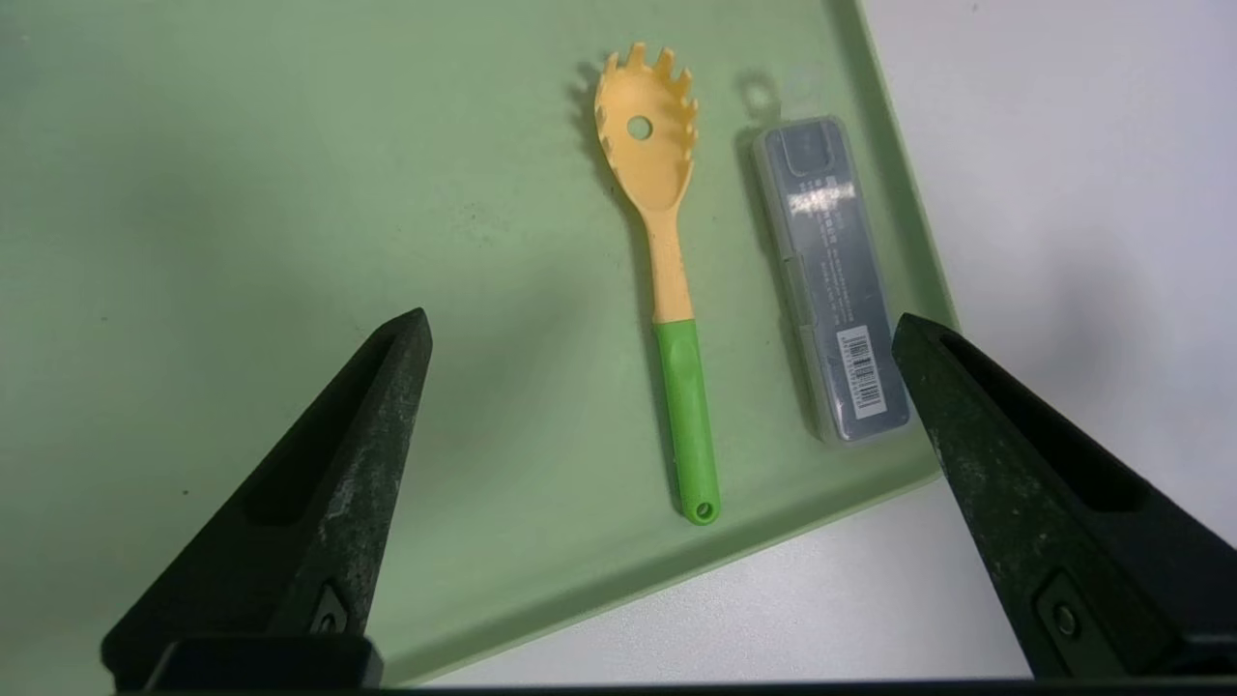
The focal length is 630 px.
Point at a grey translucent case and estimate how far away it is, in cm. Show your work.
Location: (832, 279)
Opposite edges: (794, 120), (869, 437)
Size in the image = sqrt((869 - 794)**2 + (437 - 120)**2) = 326 px
Real size ~ 12.4 cm
Depth = focal length * real size / size in the image = 630 * 12.4 / 326 = 24.0 cm
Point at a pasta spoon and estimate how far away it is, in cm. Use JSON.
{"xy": [668, 279], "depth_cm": 22.8}
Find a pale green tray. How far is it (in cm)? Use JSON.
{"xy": [243, 194], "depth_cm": 21.9}
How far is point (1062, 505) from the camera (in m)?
0.077
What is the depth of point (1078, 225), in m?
0.274
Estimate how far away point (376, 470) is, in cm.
9.3
